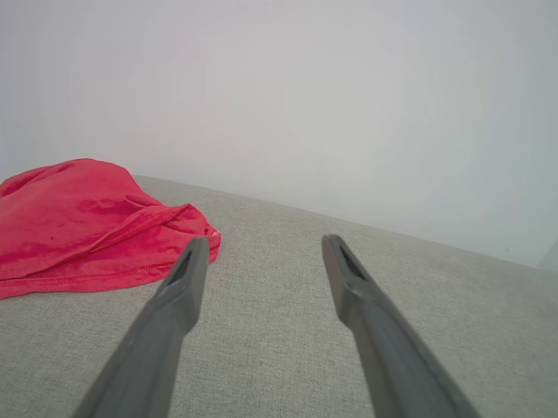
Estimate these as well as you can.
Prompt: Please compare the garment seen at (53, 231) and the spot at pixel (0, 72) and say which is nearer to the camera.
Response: the garment seen at (53, 231)

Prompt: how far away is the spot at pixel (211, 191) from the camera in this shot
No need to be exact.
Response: 489 mm

